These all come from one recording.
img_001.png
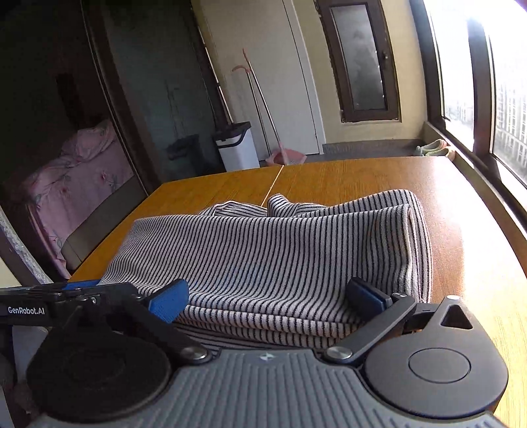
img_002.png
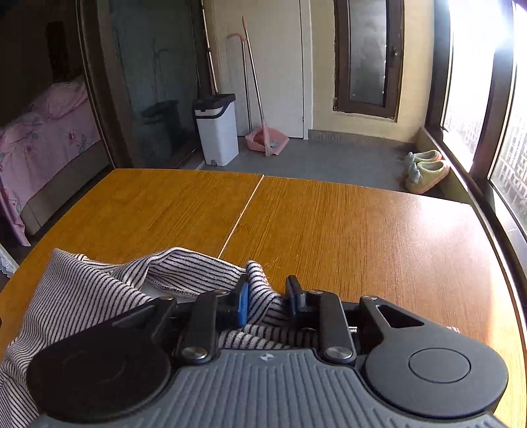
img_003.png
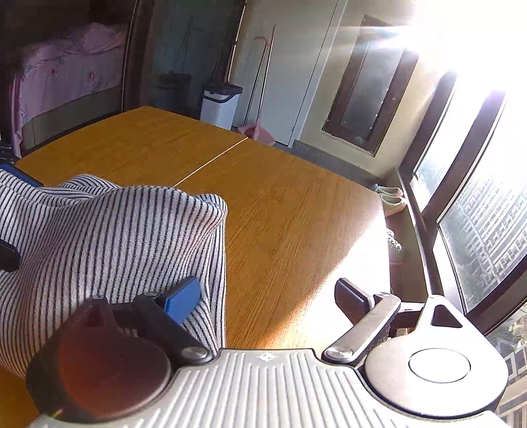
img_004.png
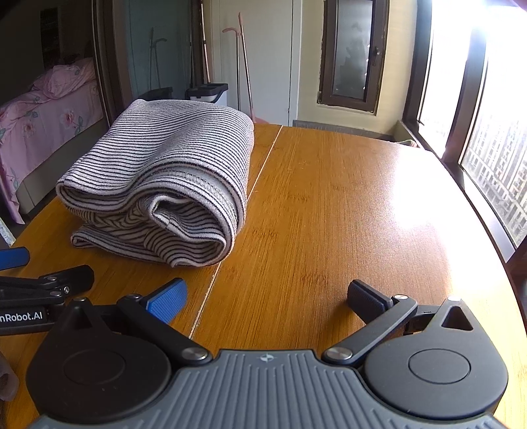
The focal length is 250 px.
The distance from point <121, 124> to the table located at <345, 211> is 9.1 in.
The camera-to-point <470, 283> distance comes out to 6.0 in.
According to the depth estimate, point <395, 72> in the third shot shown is 53.0 in from the camera.
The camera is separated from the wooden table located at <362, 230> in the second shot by 8.6 in.
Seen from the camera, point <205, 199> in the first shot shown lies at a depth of 14.6 in.
